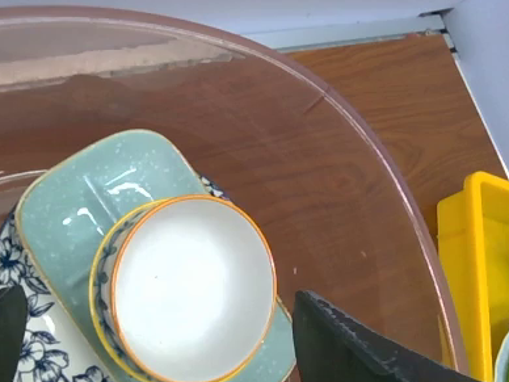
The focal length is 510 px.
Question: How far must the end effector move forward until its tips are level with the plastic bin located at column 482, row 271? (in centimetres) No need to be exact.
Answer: Roughly 20 cm

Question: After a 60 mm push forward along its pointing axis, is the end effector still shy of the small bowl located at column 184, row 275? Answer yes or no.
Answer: Yes

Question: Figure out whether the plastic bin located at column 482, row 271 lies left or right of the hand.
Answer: Right

